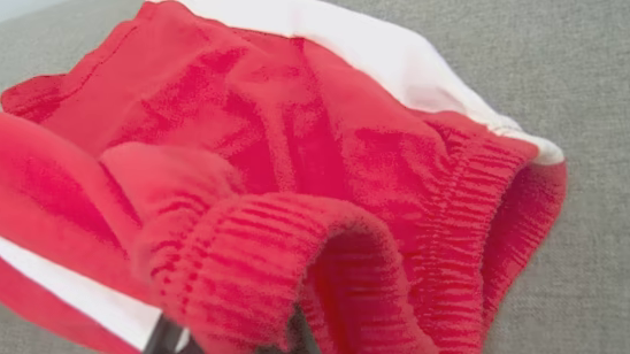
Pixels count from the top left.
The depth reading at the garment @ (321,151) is 8 inches.
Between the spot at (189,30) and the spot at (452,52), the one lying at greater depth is the spot at (189,30).
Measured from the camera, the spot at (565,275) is 7 inches away.
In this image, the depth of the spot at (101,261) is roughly 4 inches.
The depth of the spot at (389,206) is 7 inches.
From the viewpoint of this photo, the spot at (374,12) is 11 inches away.
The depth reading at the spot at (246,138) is 9 inches.
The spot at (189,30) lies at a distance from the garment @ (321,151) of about 5 inches.
